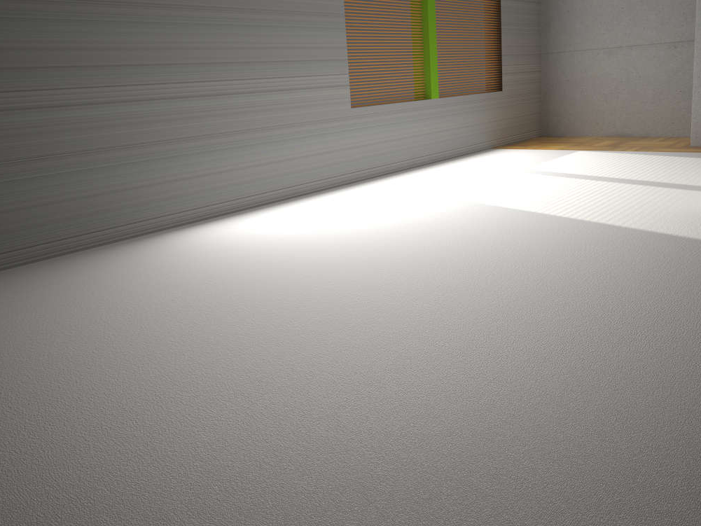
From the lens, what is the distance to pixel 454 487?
140 centimetres

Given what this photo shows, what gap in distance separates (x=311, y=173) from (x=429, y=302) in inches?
112

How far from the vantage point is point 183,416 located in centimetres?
178

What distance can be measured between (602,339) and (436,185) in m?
3.17

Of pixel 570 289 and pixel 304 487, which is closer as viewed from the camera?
pixel 304 487

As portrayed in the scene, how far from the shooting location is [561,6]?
7.67 metres

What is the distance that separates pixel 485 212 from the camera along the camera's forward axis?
13.2ft

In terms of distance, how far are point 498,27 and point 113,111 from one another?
5.12m

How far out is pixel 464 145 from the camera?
6.87 m

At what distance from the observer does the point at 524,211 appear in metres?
3.95

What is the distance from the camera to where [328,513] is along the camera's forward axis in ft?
4.42

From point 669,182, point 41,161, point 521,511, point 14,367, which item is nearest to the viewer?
point 521,511

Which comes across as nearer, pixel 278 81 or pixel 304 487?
pixel 304 487

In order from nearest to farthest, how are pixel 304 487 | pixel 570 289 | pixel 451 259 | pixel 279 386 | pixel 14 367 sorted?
pixel 304 487 < pixel 279 386 < pixel 14 367 < pixel 570 289 < pixel 451 259

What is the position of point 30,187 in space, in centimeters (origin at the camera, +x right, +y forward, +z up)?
(-181, 347, 43)

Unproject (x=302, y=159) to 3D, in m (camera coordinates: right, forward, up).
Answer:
(-0.39, 5.03, 0.85)

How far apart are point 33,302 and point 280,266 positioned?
1146mm

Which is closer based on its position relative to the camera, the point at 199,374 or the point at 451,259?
the point at 199,374

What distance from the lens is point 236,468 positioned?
1521 millimetres

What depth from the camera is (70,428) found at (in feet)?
5.77

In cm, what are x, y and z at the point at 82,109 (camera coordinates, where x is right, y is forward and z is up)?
(-159, 362, 91)

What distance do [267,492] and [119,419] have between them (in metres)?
0.59

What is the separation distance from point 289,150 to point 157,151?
1182mm
